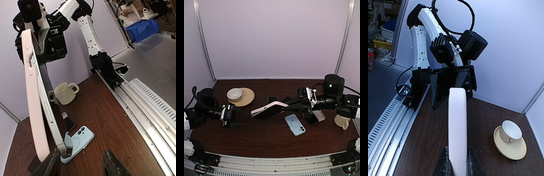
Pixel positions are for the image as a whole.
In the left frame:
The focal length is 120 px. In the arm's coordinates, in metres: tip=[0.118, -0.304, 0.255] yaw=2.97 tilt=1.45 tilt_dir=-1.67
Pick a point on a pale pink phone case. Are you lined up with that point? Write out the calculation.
Pale pink phone case: at (35, 106)
Going straight down, the gripper lands at: (81, 155)
Gap right in the image ~ -0.015 m
Gap up in the image ~ 0.026 m
Image right, in the arm's axes = (cos(yaw), sin(yaw)) = (cos(2.97), sin(2.97)) = (-0.985, 0.171)
Image up, in the arm's axes = (-sin(yaw), cos(yaw)) = (-0.171, -0.985)
Move = gap right * image right + gap up * image up = -0.015 * (-0.985, 0.171) + 0.026 * (-0.171, -0.985) = (0.010, -0.028) m
Goal = tip + move = (0.118, -0.304) + (0.010, -0.028) = (0.128, -0.332) m
Distance to move = sqrt(0.010**2 + (-0.028)**2) = 0.030 m
Lined up (within 0.02 m)? 0.030 >= 0.02, so no
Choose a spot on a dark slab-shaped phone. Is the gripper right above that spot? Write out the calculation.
Dark slab-shaped phone: at (45, 79)
Going straight down, the gripper lands at: (81, 155)
Gap right in the image ~ -0.005 m
Gap up in the image ~ 0.054 m
Image right, in the arm's axes = (cos(yaw), sin(yaw)) = (cos(2.97), sin(2.97)) = (-0.985, 0.171)
Image up, in the arm's axes = (-sin(yaw), cos(yaw)) = (-0.171, -0.985)
Move = gap right * image right + gap up * image up = -0.005 * (-0.985, 0.171) + 0.054 * (-0.171, -0.985) = (-0.004, -0.054) m
Goal = tip + move = (0.118, -0.304) + (-0.004, -0.054) = (0.114, -0.358) m
Distance to move = sqrt((-0.004)**2 + (-0.054)**2) = 0.054 m
Lined up (within 0.02 m)? 0.054 >= 0.02, so no
